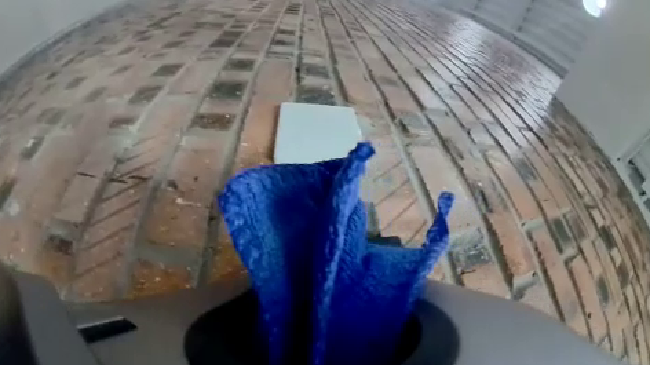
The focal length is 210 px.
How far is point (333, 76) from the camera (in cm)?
31.5
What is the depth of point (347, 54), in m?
0.390
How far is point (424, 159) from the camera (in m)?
0.223
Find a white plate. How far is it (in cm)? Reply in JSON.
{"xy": [316, 131], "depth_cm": 21.1}
